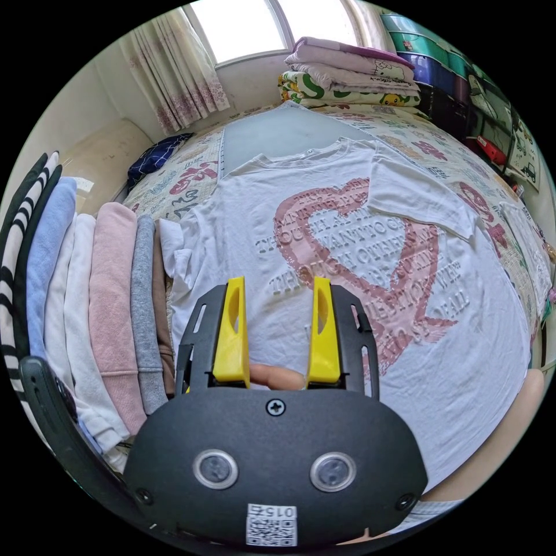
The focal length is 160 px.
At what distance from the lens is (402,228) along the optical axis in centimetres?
39.8

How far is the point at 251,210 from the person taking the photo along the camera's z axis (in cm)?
54.6

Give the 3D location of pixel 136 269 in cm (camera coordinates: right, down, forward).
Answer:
(-46.5, -5.3, 40.6)

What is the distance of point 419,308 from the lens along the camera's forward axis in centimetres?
30.4

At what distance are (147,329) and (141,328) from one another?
0.066ft

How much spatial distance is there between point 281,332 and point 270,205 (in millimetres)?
432

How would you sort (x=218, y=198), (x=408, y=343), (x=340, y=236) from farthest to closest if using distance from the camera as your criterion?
1. (x=218, y=198)
2. (x=340, y=236)
3. (x=408, y=343)

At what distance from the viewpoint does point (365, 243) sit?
0.406 m

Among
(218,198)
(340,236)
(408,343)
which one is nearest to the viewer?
(408,343)

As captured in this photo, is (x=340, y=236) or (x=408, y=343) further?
(x=340, y=236)

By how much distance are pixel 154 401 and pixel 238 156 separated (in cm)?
126.6

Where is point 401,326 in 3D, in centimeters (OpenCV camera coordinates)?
(28.4, 9.3, 30.2)

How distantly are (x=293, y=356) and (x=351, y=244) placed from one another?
32.9cm

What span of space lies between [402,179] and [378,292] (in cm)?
56.1

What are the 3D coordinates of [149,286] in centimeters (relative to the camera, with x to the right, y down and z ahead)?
(-42.6, 0.4, 43.3)

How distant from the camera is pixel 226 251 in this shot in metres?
0.496

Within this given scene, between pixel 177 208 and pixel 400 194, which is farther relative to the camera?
pixel 177 208

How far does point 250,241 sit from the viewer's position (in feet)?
1.603

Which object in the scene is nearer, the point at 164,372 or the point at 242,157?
the point at 164,372

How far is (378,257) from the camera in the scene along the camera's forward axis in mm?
381

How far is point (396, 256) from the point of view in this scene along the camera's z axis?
0.371 m

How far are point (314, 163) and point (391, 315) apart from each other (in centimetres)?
69.4

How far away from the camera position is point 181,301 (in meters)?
0.470
